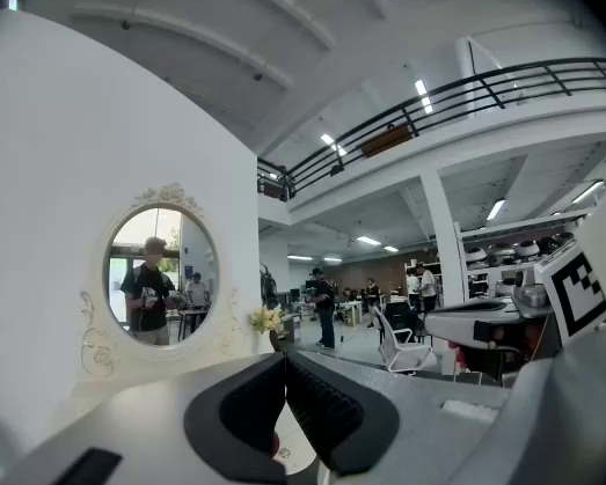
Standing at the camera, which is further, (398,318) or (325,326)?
(325,326)

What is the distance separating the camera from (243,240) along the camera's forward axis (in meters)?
0.875

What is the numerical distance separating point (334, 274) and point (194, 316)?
16.556 feet

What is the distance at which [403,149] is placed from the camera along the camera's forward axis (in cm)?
201.4

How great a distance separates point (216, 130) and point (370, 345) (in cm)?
407.5

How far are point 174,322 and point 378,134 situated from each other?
3419 millimetres

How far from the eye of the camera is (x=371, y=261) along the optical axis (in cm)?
566.7

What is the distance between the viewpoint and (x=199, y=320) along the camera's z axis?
0.612m

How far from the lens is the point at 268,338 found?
742 mm

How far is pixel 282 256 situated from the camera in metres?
4.618

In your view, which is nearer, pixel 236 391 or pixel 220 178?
pixel 236 391

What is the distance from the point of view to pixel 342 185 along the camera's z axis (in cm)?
266.8

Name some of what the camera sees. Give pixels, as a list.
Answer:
- mirror (158, 277)

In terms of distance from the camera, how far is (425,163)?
6.136 ft

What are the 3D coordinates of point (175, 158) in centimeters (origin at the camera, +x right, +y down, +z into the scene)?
(-56.0, -39.8, 64.5)

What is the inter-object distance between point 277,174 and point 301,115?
4.823 ft

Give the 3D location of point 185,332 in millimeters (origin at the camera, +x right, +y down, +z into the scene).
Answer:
(-467, 356, 555)

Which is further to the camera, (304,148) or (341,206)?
(304,148)
